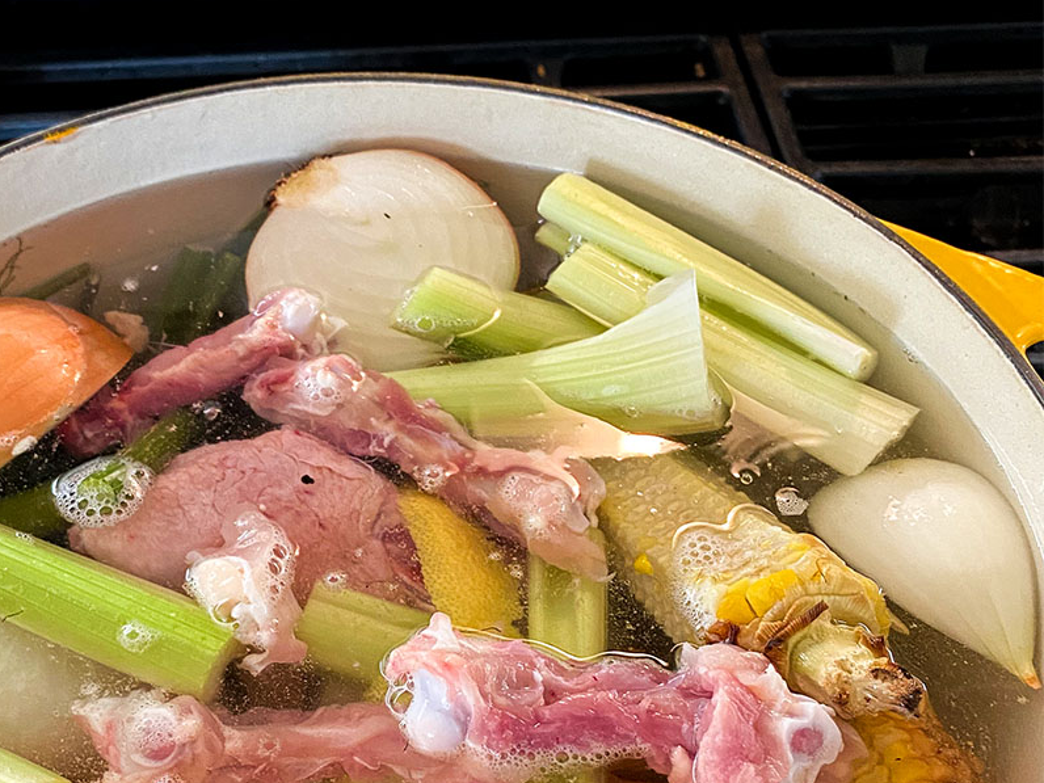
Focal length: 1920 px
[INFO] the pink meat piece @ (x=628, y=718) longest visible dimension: 10.1 cm.
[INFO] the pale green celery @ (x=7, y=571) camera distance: 43.5 cm.
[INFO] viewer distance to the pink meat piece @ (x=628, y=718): 40.9 cm.
